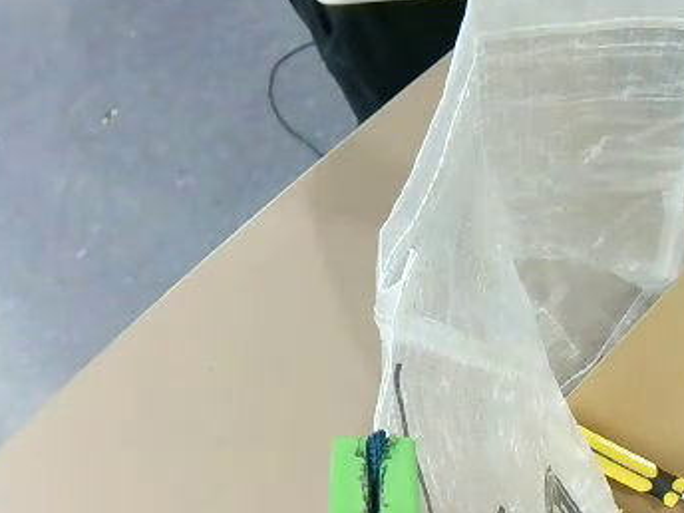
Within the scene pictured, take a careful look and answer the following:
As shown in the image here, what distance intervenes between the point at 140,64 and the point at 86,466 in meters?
1.470

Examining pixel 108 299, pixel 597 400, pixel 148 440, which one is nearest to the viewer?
pixel 597 400

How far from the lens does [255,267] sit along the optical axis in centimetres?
46.2

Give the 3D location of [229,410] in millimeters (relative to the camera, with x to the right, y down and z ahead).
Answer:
(-70, 94, 433)

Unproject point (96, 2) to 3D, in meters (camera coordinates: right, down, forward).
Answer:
(-0.690, -0.708, 1.856)

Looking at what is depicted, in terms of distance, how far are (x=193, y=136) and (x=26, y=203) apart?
1.501 ft

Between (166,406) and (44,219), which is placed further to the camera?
(44,219)

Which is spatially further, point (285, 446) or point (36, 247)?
point (36, 247)

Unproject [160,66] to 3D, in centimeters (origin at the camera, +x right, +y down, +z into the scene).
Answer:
(-45.3, -47.1, 171.1)

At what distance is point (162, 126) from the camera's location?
1.640 metres

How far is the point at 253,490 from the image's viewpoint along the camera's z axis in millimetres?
413

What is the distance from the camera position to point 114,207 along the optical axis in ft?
5.207

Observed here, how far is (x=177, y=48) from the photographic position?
172.0 centimetres

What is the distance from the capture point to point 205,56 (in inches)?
66.62

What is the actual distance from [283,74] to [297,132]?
16.6cm

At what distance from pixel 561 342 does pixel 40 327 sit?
1381 millimetres

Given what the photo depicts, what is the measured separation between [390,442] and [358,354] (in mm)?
284

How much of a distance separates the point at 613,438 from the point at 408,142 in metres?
0.232

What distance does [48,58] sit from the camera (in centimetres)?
181.6

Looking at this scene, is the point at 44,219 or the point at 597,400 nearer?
the point at 597,400

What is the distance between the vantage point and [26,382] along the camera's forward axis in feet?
4.846

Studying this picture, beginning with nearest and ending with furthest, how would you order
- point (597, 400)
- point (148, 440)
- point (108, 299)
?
point (597, 400) < point (148, 440) < point (108, 299)

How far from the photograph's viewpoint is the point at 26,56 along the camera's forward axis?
184.3 cm
